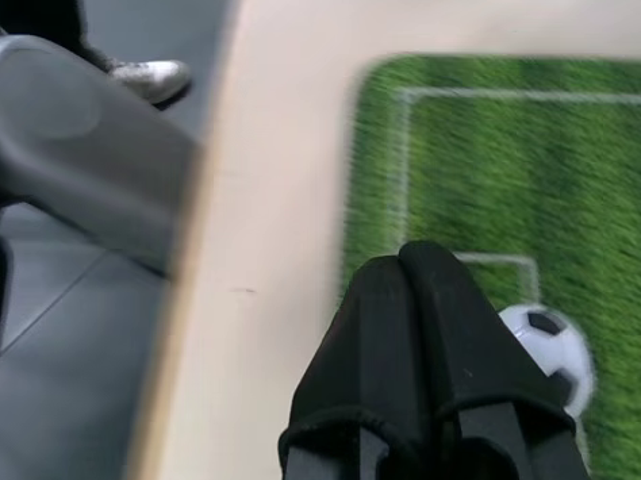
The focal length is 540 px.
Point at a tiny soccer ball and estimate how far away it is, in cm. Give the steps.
Location: (549, 354)
Edges: (527, 304), (592, 397)
Apparent span = sqrt((592 - 527)**2 + (397 - 304)**2) = 113 px
Actual span ~ 2.0 cm
Distance from the camera = focal length * actual span / apparent span = 540 * 2.0 / 113 = 9.6 cm
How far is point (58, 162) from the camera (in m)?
0.313
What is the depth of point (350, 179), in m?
0.135
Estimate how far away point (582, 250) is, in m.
0.125
